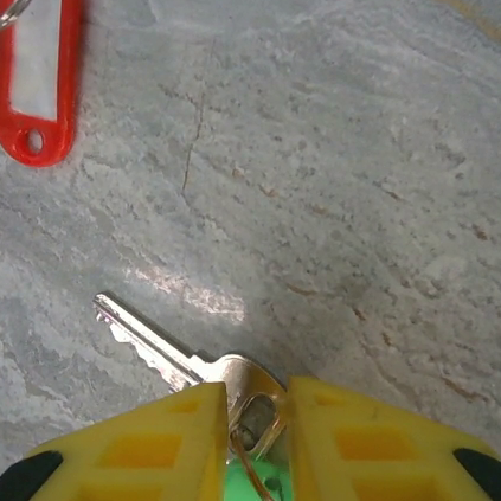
<question>In the image seen by the wrist camera, must the arm shift upward or downward to aim at the green tag?</question>
<answer>down</answer>
<question>What's the range from the camera to the green tag, in centimeters? Just the number.</question>
<answer>10.3</answer>
<question>lateral offset of the green tag from the gripper fingers, in centimeters?</question>
<answer>0.5 left</answer>
<question>How far laterally do the gripper fingers have to travel to be aligned with the silver key, in centimeters?</question>
<answer>0.2 left</answer>
<question>Along the approach direction, how far is the silver key past the fingertips, in centimeters? Just the number.</question>
<answer>0.7</answer>
